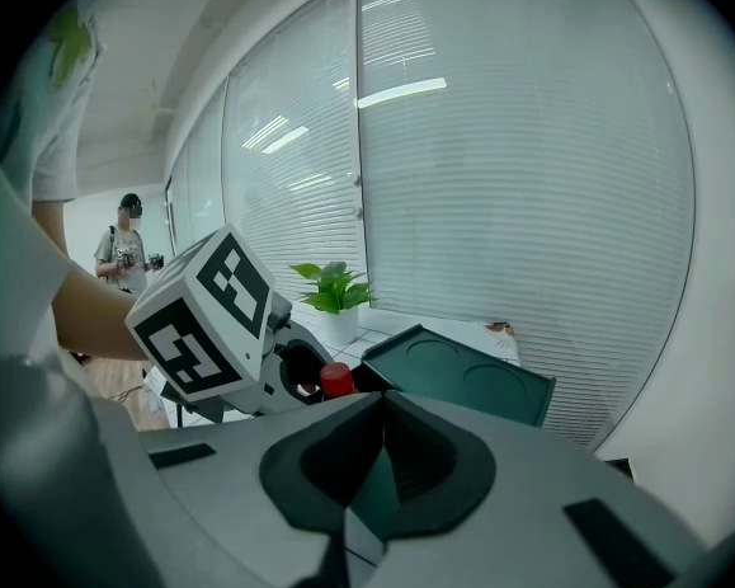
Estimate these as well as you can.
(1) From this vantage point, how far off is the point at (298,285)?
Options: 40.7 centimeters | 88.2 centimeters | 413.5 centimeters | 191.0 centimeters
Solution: 88.2 centimeters
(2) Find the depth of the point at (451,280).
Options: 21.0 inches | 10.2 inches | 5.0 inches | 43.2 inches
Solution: 21.0 inches
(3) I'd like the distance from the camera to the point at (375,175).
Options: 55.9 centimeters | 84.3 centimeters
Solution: 55.9 centimeters
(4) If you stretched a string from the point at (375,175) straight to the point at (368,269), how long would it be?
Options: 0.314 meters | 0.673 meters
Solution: 0.314 meters
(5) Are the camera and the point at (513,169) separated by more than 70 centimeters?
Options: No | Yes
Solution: No
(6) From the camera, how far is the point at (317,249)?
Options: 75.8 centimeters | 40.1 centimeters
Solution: 75.8 centimeters
